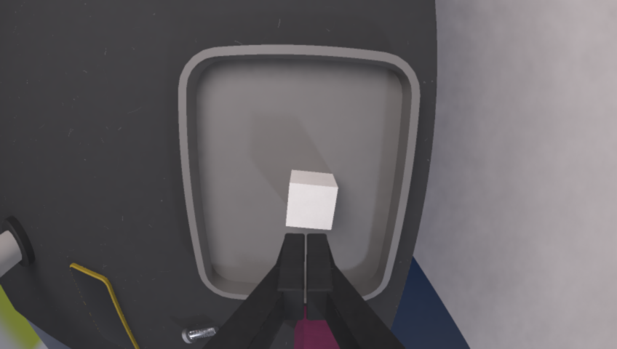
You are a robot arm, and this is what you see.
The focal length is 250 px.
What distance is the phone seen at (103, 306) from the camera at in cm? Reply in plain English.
The phone seen at (103, 306) appears at a camera distance of 22.3 cm.

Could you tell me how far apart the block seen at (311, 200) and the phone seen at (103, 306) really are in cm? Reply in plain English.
A string stretched from the block seen at (311, 200) to the phone seen at (103, 306) would measure 32.5 cm.

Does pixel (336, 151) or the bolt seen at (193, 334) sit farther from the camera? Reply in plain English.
Out of pixel (336, 151) and the bolt seen at (193, 334), the one further from the camera is the bolt seen at (193, 334).

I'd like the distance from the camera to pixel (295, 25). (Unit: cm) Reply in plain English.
Looking through the camera, pixel (295, 25) is about 15.4 cm away.

